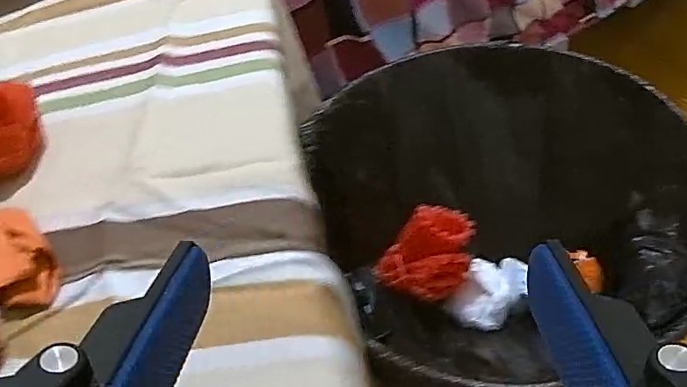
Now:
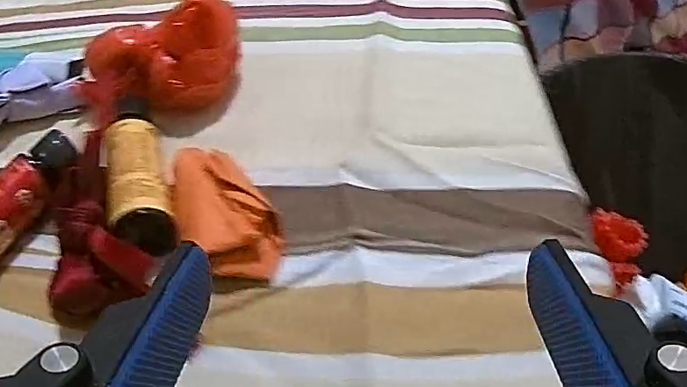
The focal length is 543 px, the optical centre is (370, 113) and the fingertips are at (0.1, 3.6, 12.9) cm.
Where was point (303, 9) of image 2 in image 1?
[103, 73]
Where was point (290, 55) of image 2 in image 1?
[86, 118]
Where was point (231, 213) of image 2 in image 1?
[16, 255]
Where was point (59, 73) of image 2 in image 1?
out of view
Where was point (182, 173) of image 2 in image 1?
out of view
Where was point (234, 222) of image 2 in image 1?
[17, 261]
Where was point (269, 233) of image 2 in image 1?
[45, 267]
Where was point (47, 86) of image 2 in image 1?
out of view
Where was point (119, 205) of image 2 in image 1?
out of view
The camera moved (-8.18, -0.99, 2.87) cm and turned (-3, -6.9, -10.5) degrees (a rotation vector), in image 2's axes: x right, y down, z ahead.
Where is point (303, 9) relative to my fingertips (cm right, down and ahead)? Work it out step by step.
In image 1: (103, 73)
Lens distortion: too large to triangulate
Depth by eye ≈ 28.1 cm
Right of the camera = (x - centre x) * depth / focal length = (303 - 370) * 28.1 / 543 = -3.5 cm
Down from the camera = (y - centre y) * depth / focal length = (9 - 113) * 28.1 / 543 = -5.4 cm
Offset = (right, down, depth) - fingertips = (-3.5, -5.4, 28.1) - (0.1, 3.6, 12.9) = (-3.6, -9.0, 15.2) cm
Would the fingertips close on that exact spot? no
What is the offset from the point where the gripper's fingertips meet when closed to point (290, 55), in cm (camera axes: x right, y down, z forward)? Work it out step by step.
In image 1: (86, 118)
Lens distortion: too large to triangulate
Depth by eye ≈ 25.2 cm
Right of the camera = (x - centre x) * depth / focal length = (290 - 370) * 25.2 / 543 = -3.7 cm
Down from the camera = (y - centre y) * depth / focal length = (55 - 113) * 25.2 / 543 = -2.7 cm
Offset = (right, down, depth) - fingertips = (-3.7, -2.7, 25.2) - (0.1, 3.6, 12.9) = (-3.8, -6.3, 12.3) cm
Would the fingertips close on that exact spot? no
